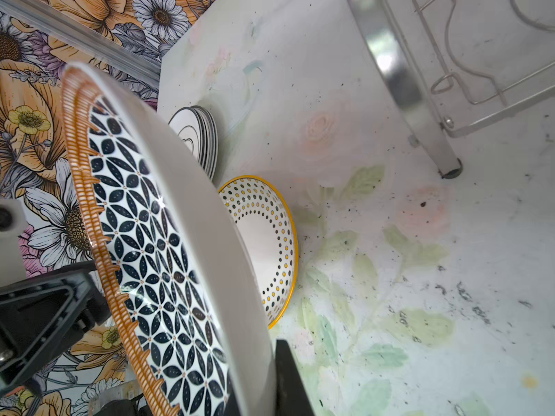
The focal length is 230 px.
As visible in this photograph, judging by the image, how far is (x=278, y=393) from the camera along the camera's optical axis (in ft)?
0.214

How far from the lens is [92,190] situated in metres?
0.158

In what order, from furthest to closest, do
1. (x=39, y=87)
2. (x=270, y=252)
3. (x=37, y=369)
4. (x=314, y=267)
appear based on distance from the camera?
1. (x=39, y=87)
2. (x=270, y=252)
3. (x=314, y=267)
4. (x=37, y=369)

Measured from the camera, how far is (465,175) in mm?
202

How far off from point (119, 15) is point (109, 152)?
24.83 inches

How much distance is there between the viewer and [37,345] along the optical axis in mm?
149

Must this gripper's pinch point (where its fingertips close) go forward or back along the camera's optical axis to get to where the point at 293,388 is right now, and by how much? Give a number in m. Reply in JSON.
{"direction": "back", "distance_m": 0.027}

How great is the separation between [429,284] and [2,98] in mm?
827

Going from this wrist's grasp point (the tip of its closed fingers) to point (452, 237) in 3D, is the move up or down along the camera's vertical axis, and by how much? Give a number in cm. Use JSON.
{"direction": "up", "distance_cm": 3.1}

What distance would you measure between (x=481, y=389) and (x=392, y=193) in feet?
0.519

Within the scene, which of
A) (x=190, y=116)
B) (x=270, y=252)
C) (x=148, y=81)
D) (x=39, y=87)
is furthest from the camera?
(x=148, y=81)

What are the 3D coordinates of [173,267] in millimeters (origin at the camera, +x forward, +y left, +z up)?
(160, 74, -40)

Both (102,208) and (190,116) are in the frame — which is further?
(190,116)

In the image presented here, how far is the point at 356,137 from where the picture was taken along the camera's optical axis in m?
0.267

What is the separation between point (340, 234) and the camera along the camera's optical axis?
0.866ft

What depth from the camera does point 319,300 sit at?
0.270m

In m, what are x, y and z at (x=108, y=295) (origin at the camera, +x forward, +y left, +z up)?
(0.185, 0.142, -0.069)

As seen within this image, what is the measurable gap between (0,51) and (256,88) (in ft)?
1.914

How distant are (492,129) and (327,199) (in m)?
0.146

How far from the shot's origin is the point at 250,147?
38.1cm

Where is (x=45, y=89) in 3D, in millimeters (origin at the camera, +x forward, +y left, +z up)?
(541, 550, 262)

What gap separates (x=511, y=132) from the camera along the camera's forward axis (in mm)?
188

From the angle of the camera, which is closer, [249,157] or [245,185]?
[245,185]

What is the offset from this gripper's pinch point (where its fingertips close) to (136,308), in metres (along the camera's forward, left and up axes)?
(0.091, 0.111, -0.023)

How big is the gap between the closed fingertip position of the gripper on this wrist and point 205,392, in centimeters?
8.4

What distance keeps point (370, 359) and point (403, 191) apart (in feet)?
0.515

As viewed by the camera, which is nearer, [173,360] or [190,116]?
[173,360]
